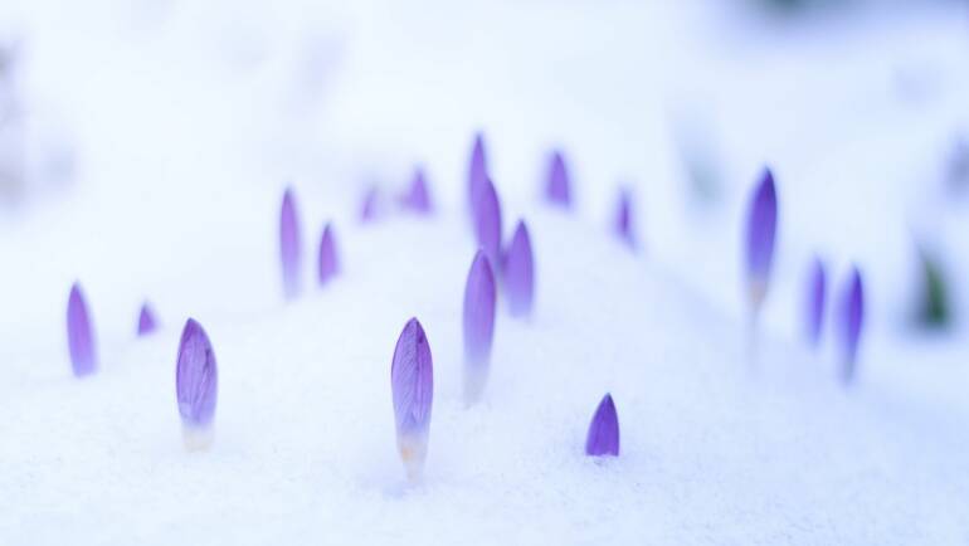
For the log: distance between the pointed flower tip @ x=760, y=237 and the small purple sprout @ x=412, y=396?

16.4 centimeters

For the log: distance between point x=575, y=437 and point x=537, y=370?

3.5 centimeters

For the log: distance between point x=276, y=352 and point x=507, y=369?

7.7 centimeters

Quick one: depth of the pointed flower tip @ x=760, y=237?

55.1 centimeters

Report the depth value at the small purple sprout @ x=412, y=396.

44.8 centimeters

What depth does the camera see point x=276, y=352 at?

51.7 centimeters

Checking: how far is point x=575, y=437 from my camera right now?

48.7 centimeters

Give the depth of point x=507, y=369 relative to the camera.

51.5 centimeters

